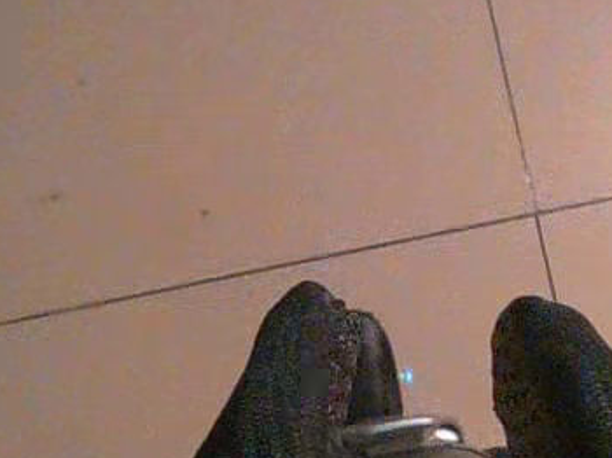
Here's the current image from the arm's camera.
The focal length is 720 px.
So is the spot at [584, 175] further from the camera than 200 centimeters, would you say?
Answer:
no
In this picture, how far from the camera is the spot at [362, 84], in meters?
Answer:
around 0.638 meters
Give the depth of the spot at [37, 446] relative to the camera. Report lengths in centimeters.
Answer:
around 61.7 centimeters
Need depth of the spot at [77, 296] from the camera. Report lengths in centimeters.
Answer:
around 63.4 centimeters
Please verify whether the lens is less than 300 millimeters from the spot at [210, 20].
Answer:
no
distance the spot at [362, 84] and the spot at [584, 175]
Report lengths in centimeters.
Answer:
around 21.5 centimeters
